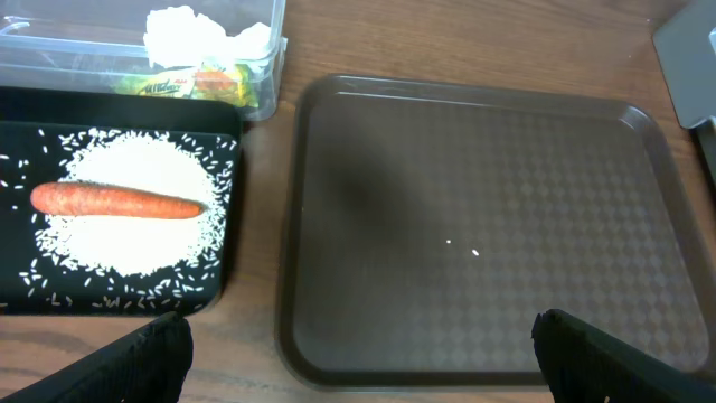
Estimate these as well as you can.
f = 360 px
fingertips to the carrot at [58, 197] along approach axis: 19.4 centimetres
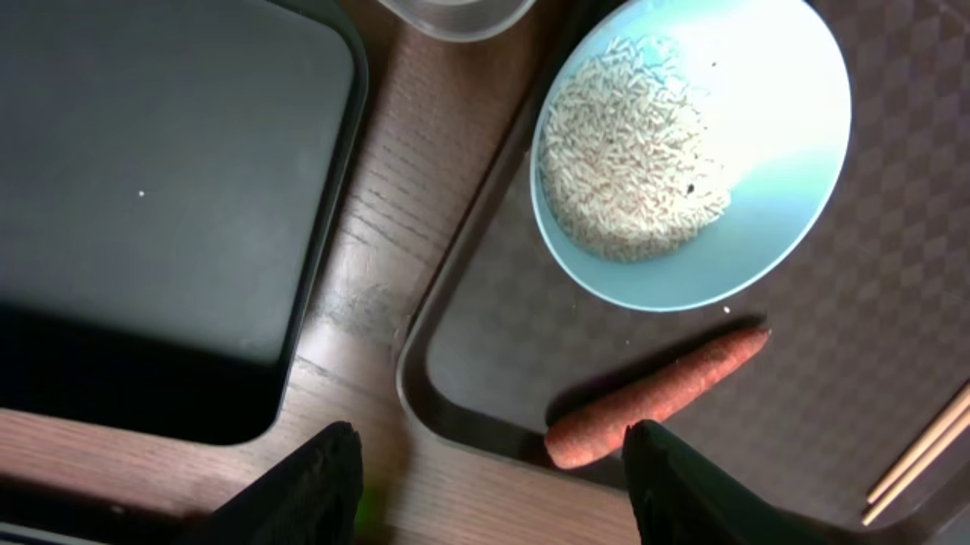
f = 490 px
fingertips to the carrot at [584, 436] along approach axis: 12.0 centimetres
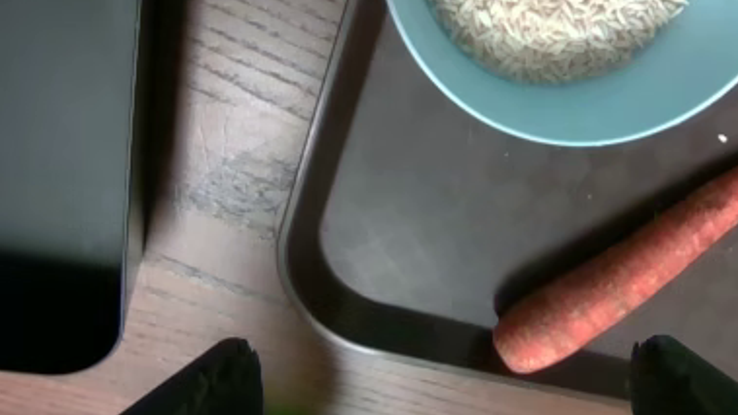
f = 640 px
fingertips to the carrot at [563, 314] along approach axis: 11.9 centimetres
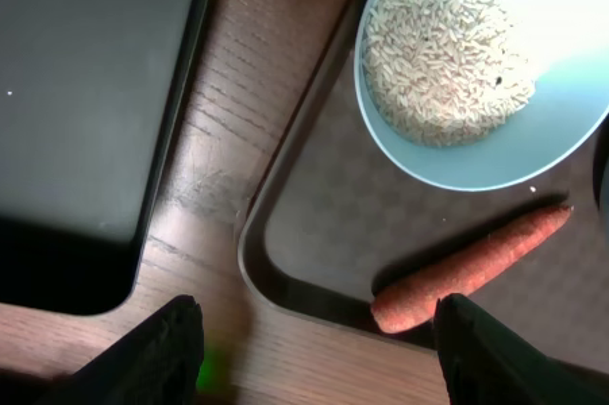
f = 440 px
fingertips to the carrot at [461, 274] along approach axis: 12.6 centimetres
